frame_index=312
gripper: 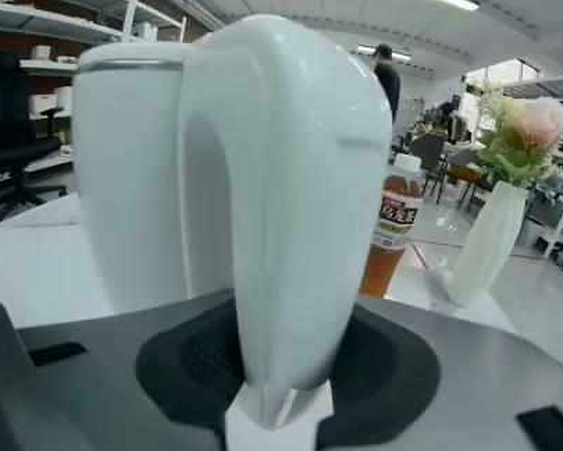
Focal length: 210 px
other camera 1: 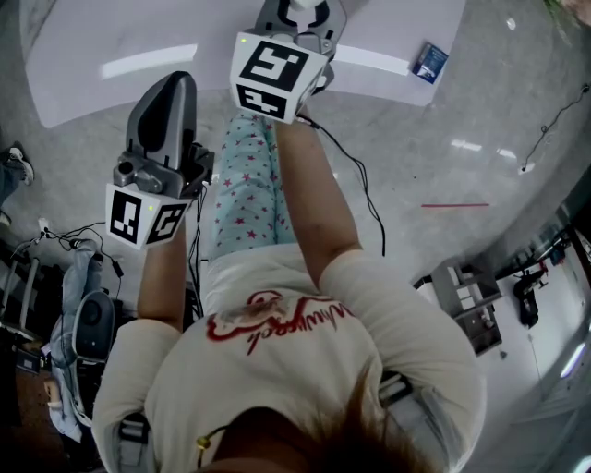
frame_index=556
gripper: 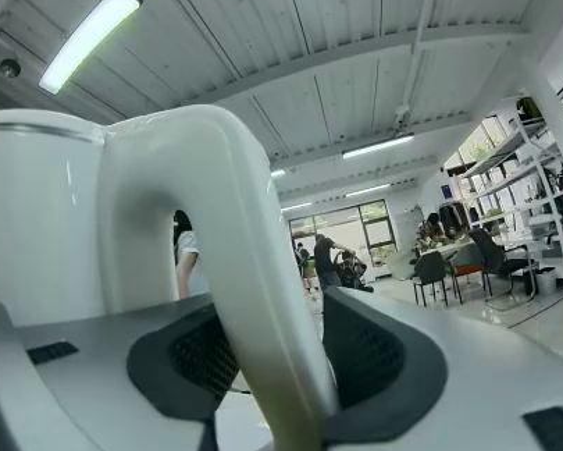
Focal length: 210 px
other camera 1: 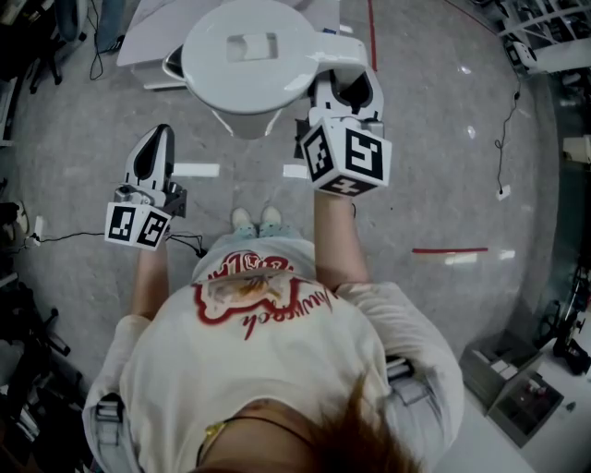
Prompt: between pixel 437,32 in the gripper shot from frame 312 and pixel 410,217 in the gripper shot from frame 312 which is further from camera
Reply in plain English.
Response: The farther one is pixel 437,32 in the gripper shot from frame 312.

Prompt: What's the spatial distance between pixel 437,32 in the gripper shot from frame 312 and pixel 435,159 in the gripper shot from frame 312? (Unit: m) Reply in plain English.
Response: The distance is about 2.90 metres.

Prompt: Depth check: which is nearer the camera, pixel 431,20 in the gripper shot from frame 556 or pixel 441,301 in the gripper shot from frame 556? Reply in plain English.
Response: Pixel 431,20 in the gripper shot from frame 556 is closest.

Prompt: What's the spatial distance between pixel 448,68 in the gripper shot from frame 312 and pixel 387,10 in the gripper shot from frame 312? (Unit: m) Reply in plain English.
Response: Looks like 2.41 metres.

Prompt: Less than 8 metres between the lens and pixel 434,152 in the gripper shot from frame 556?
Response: Yes

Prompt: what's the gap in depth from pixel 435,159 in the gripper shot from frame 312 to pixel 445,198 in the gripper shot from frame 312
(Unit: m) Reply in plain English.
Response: Just about 0.51 metres.

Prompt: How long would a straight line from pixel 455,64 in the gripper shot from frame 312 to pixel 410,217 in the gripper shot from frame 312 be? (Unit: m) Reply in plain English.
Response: Somewhere around 5.67 metres.

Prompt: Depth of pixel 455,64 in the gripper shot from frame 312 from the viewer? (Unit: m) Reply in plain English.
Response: Roughly 2.94 metres from the viewpoint.

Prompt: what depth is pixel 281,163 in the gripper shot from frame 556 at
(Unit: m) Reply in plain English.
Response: Depth: 3.66 metres.

